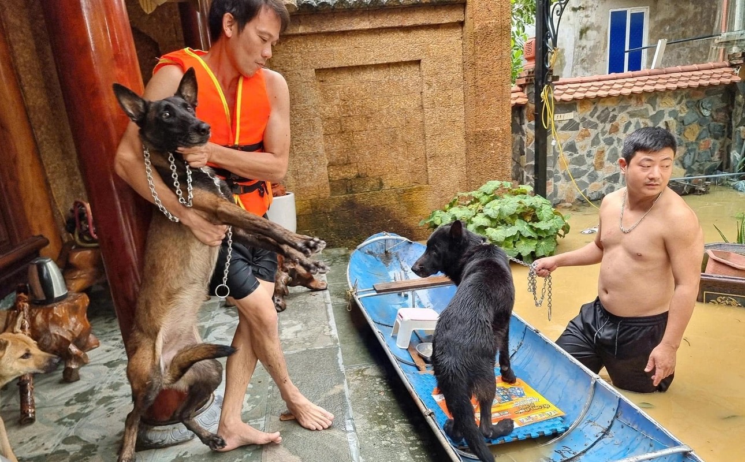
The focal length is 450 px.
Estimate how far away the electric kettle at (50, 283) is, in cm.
339.1
